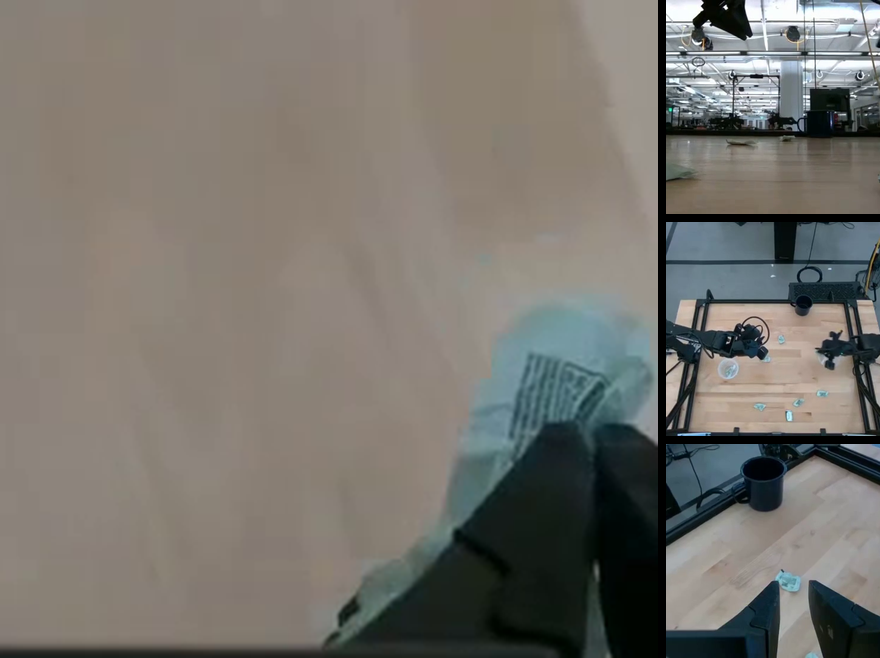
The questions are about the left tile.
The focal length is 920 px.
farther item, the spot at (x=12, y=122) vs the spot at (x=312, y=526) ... The spot at (x=12, y=122)
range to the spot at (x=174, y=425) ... 0.21 metres
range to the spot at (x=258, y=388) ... 0.21 metres
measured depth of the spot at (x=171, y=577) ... 0.20 metres
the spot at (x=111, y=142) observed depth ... 0.24 metres
